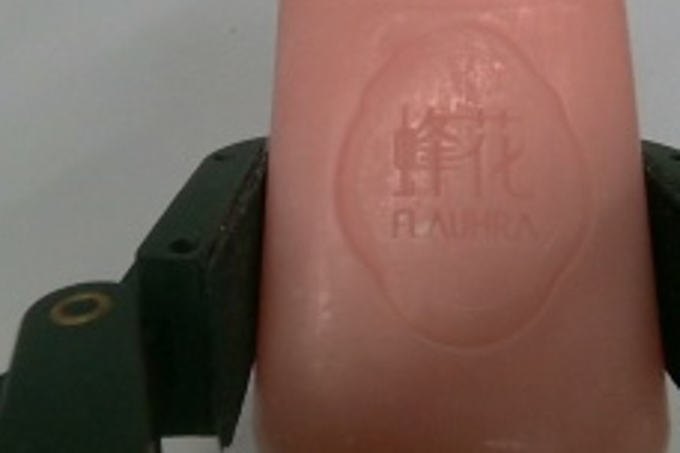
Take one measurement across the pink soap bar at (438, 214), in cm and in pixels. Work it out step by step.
Physical size ≈ 4.9 cm
Opposite edges: (269, 214), (645, 214)
Size in pixels = 645 - 269 = 376 px
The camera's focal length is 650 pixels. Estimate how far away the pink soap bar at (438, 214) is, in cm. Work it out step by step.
Depth = focal length · physical size / size in pixels = 650 · 4.9 / 376 = 8.5 cm
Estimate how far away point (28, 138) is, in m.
0.15
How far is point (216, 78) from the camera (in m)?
0.15
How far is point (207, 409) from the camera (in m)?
0.07
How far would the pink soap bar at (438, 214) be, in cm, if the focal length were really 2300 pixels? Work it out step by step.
Depth = focal length · physical size / size in pixels = 2300 · 4.9 / 376 = 30.0 cm
